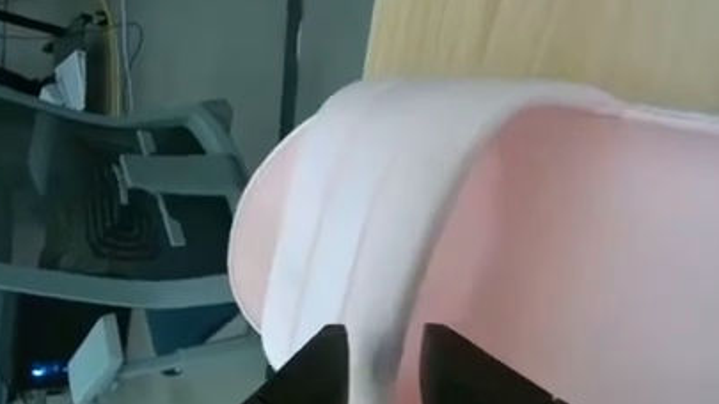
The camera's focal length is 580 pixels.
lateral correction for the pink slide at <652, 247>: Right
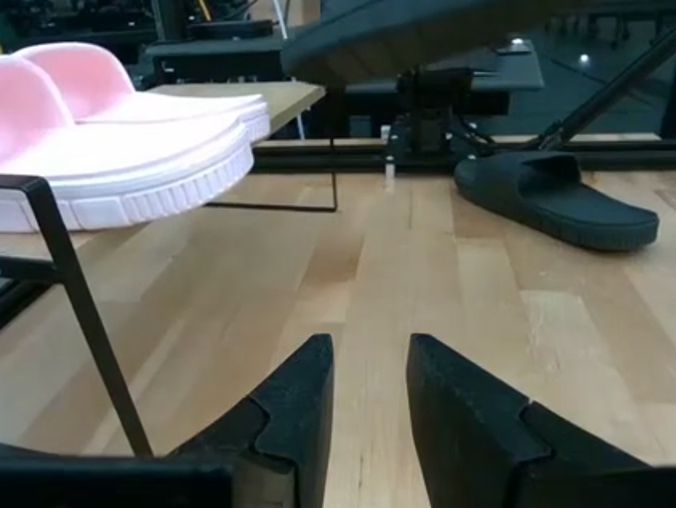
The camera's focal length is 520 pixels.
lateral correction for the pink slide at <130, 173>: Left
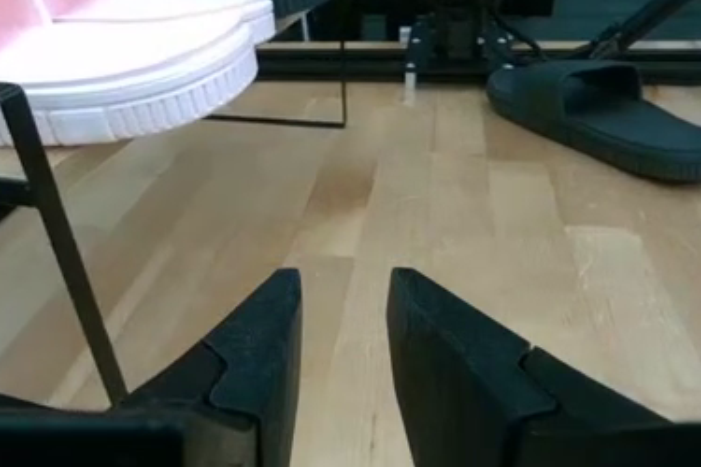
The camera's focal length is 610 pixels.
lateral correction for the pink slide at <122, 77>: Left
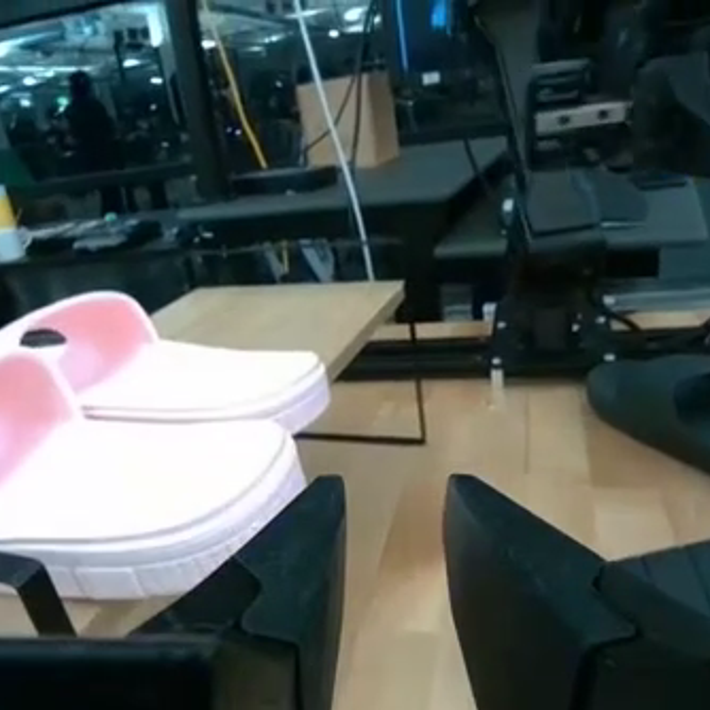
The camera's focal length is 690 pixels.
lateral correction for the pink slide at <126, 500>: Left
